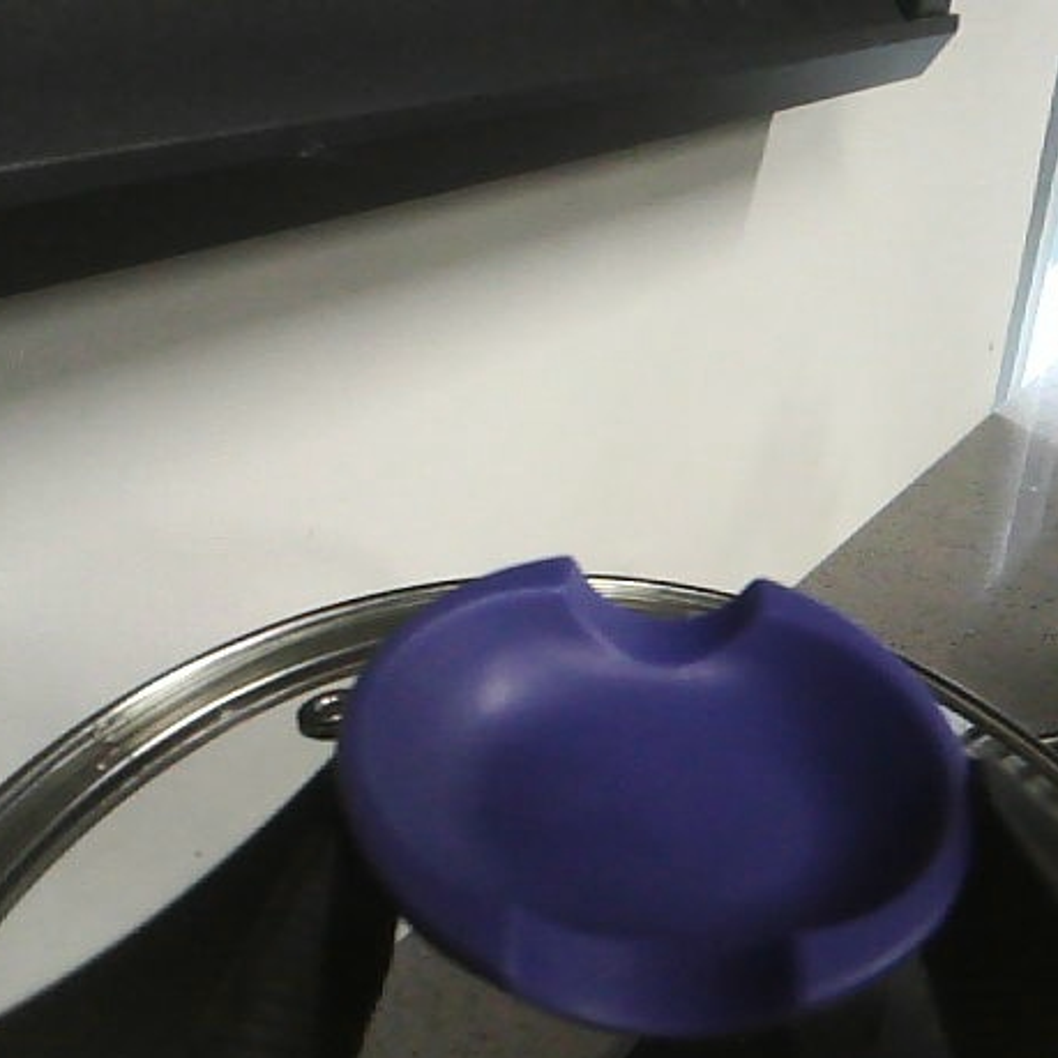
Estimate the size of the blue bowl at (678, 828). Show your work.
Physical size ≈ 5.6 cm
Edge pixels: (340, 768), (965, 835)
Apparent size = √((965 − 340)² + (835 − 768)²) = 629 px
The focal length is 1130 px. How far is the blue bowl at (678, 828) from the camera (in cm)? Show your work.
Distance = focal length × physical size / apparent size = 1130 × 5.6 / 629 = 10.1 cm
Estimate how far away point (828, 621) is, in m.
0.127
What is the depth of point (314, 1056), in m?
0.089
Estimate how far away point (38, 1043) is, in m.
0.064
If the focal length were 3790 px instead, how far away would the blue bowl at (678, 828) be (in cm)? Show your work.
Distance = focal length × physical size / apparent size = 3790 × 5.6 / 629 = 33.7 cm
